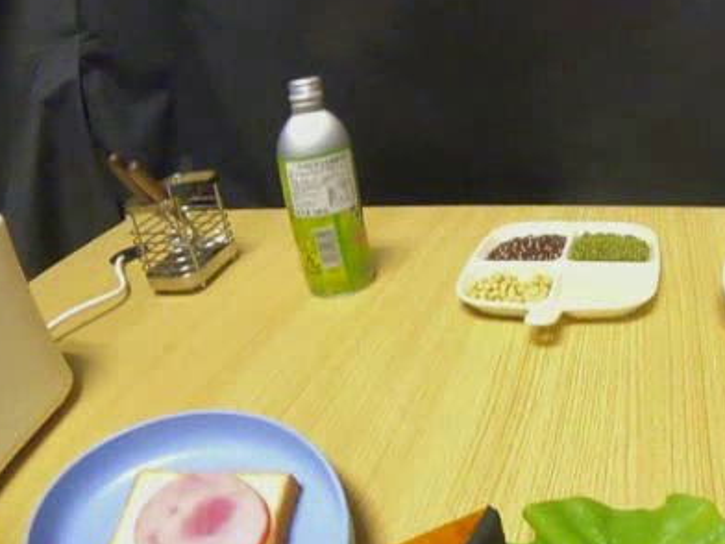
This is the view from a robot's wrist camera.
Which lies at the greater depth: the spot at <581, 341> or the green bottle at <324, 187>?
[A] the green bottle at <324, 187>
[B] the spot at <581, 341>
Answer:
A
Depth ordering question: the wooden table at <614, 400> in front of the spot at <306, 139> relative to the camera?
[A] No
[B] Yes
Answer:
B
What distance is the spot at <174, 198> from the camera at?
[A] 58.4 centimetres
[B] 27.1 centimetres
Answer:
A
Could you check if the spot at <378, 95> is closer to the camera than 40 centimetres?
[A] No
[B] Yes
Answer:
A
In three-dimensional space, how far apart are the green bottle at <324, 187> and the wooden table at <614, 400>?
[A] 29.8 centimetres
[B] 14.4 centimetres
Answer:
A
